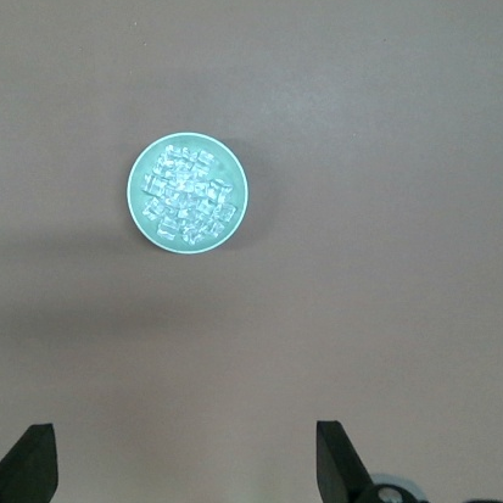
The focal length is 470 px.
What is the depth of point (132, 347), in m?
0.618
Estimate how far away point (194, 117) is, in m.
0.557
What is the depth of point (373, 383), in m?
0.628
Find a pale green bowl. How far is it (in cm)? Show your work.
Pixel: (227, 168)
Opposite edges: (144, 150), (230, 236)
Apparent size = √((230 - 144)² + (236 - 150)²) = 122 px
Actual size ≈ 13.6 cm
Depth = focal length × actual size / apparent size = 470 × 13.6 / 122 = 52.4 cm
